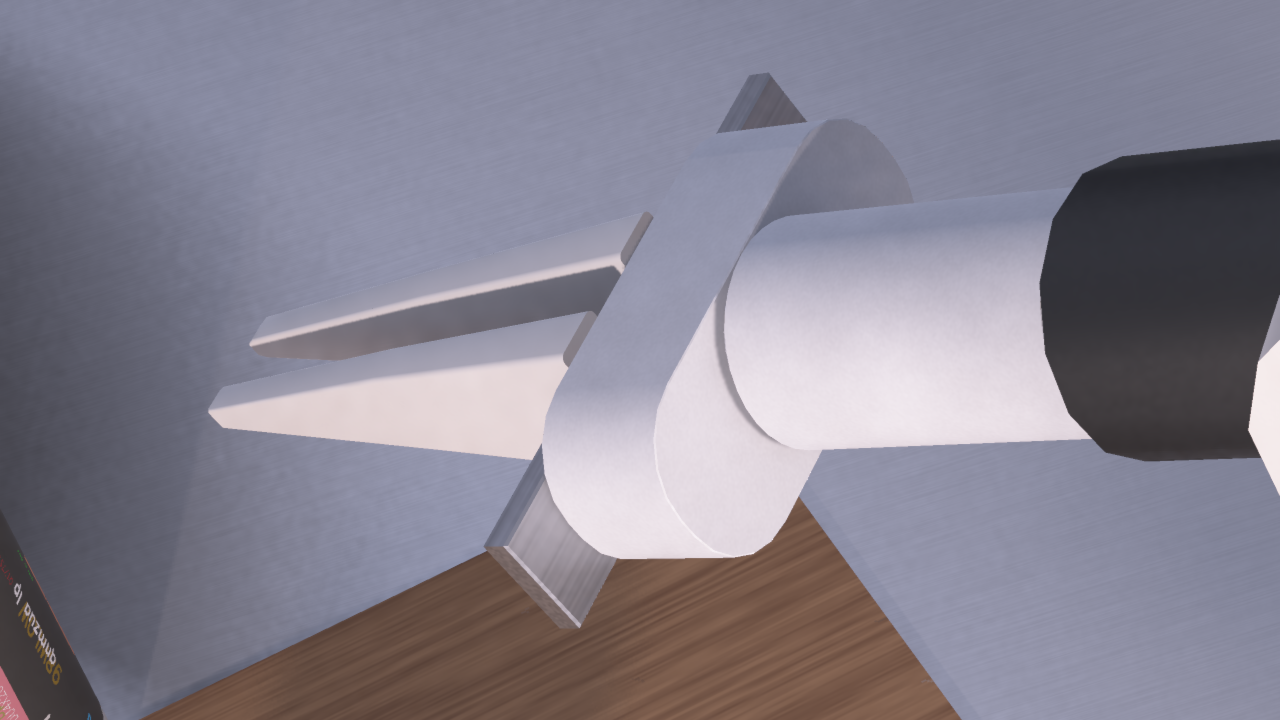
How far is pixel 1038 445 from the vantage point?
97.4 cm

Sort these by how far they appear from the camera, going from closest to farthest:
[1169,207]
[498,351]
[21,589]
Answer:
[1169,207], [498,351], [21,589]

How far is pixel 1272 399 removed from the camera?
20.71 inches

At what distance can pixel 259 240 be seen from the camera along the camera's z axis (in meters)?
1.13

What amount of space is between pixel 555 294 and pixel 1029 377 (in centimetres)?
12.6

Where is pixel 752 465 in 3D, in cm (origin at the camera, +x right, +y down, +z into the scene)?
(2.0, 1.8, 63.3)

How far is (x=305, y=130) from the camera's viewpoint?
3.819 feet

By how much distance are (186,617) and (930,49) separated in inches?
11.52

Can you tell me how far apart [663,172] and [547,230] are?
40 mm

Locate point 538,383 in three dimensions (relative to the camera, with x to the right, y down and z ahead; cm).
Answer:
(-1.8, 0.4, 66.0)

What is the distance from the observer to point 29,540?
3.440ft

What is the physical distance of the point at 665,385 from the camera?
0.62 m

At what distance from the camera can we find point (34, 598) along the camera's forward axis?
3.026ft

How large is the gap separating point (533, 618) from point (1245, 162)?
1.443ft

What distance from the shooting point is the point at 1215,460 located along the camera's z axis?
0.95 metres

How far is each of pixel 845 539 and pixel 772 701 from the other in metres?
0.06

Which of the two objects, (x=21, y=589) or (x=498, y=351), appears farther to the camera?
(x=21, y=589)

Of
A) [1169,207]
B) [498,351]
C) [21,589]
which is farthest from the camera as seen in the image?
[21,589]

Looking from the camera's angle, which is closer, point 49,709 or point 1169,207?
point 1169,207

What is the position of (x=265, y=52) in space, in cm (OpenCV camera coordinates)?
(-12.4, -10.2, 120.2)

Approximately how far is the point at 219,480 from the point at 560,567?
424mm

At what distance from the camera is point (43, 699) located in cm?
92.5

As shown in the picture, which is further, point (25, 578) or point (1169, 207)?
point (25, 578)
